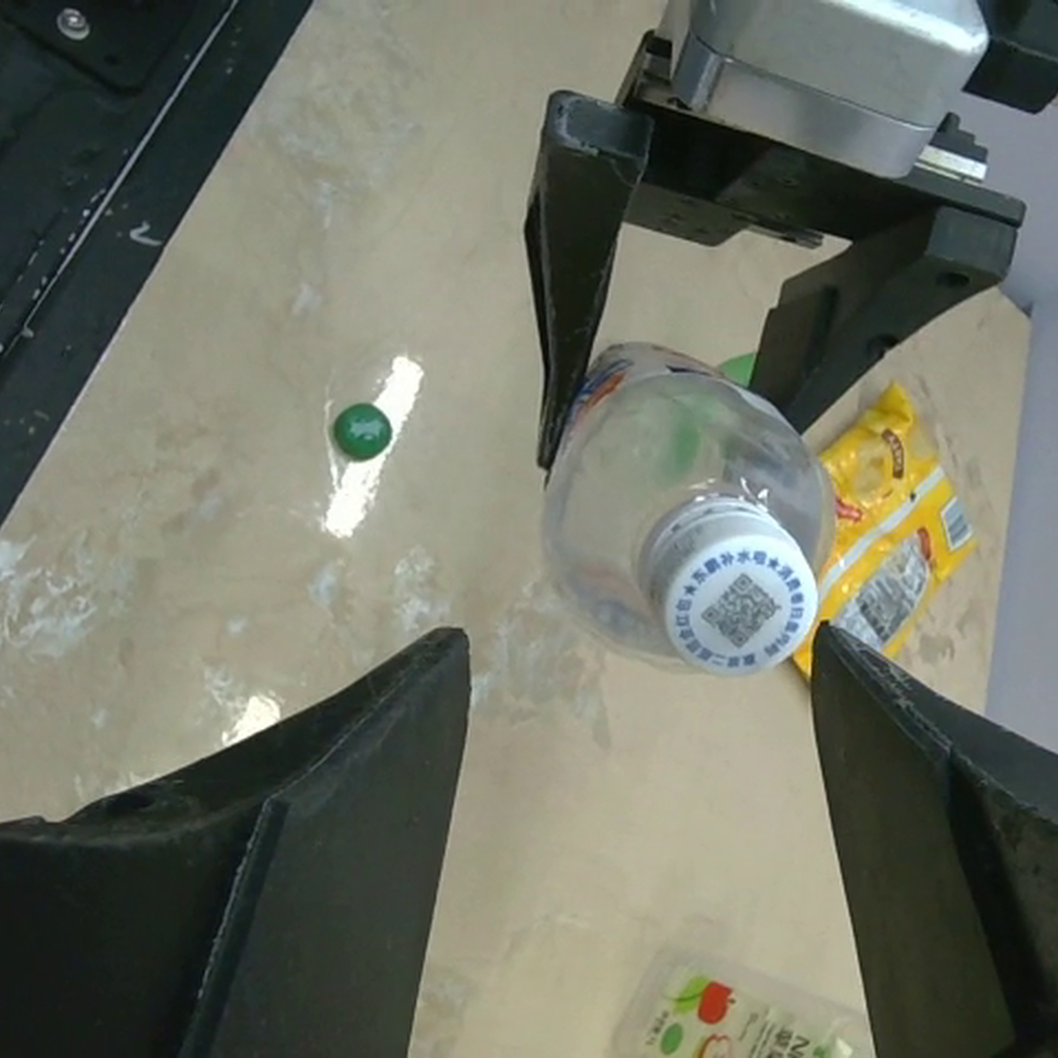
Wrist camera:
Q1. Please report the distance between the lens and the white cap at (x=732, y=589). In inches, please. Leave out the unit.
A1. 6.1

Q2. Determine the physical width of the white cap at (x=732, y=589). In inches, please. Leave out the unit.
A2. 1.1

Q3. need distance the yellow snack packet at (x=900, y=519) to the white cap at (x=732, y=589)
In inches, please. Leave out the unit.
A3. 22.3

